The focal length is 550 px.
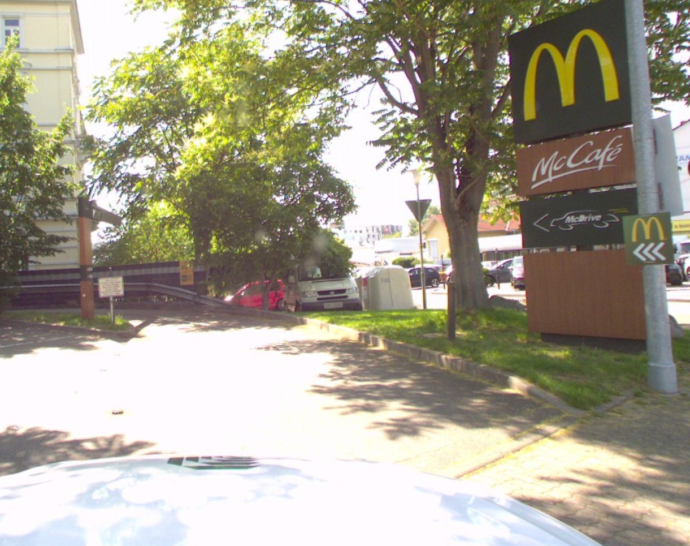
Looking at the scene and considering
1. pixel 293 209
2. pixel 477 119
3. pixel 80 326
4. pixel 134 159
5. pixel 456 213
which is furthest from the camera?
pixel 134 159

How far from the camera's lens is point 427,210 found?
18.4 meters

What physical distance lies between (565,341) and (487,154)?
339 centimetres

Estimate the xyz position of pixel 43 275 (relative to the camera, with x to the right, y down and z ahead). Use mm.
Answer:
(-11465, 141, 18878)

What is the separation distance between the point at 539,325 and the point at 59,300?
17.0 metres

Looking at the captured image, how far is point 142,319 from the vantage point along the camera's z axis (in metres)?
15.2

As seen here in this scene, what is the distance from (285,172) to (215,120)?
787 centimetres

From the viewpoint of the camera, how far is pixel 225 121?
9.52 m

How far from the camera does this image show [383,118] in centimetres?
1180

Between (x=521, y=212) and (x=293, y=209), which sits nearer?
(x=521, y=212)

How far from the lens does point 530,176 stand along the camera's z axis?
27.8 ft

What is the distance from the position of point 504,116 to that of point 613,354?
3748 millimetres

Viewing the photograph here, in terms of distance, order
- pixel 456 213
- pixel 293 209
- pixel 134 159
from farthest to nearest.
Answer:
pixel 134 159 → pixel 293 209 → pixel 456 213

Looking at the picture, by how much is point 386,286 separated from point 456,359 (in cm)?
1128

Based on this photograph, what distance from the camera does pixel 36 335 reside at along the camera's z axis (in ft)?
39.5

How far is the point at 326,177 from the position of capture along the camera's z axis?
60.4 ft

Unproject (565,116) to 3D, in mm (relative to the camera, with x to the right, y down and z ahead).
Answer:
(2756, -2054, 8095)

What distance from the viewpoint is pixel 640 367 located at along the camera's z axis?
698 cm

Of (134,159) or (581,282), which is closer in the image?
(581,282)

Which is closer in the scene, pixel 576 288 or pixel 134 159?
pixel 576 288

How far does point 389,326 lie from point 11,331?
31.6 ft

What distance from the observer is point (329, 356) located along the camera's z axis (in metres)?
8.69

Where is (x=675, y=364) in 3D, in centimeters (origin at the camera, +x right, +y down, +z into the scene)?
(375, 105, 784)
